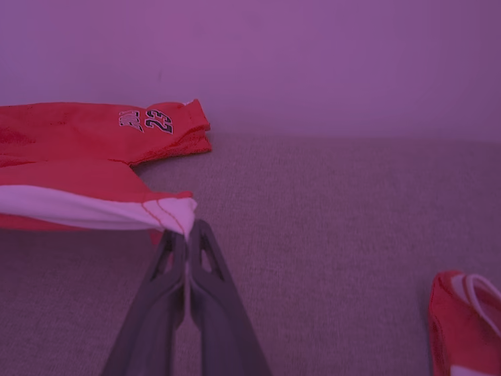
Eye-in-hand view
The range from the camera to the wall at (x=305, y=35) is 42.8 centimetres.
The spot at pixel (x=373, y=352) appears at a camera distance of 18.7 centimetres.
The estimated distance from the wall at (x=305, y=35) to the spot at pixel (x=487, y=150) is 23.0 centimetres.
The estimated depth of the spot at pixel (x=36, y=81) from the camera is 48.5 centimetres.
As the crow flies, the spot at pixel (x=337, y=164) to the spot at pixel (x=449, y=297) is 14.8 centimetres.
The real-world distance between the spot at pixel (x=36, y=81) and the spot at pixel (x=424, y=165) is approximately 53.3 centimetres.
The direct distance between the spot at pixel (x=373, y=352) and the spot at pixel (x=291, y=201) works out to 12.3 centimetres.
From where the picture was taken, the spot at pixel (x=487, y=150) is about 35.0 centimetres away.
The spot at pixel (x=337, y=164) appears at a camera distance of 31.3 centimetres.
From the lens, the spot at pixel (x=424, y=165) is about 31.9 centimetres away.
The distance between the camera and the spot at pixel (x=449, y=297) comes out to 19.5 centimetres.
